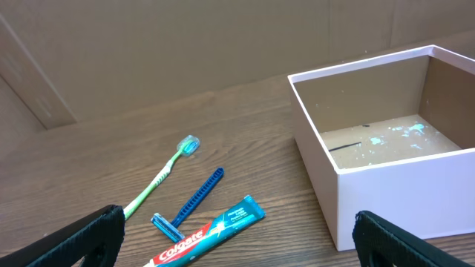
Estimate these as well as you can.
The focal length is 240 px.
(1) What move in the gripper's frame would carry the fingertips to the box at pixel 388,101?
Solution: 214 mm right, 36 mm down, 257 mm forward.
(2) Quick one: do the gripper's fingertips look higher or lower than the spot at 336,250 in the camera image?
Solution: Higher.
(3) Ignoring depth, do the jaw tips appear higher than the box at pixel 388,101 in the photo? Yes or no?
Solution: No.
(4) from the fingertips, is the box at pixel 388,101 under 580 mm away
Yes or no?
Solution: Yes.
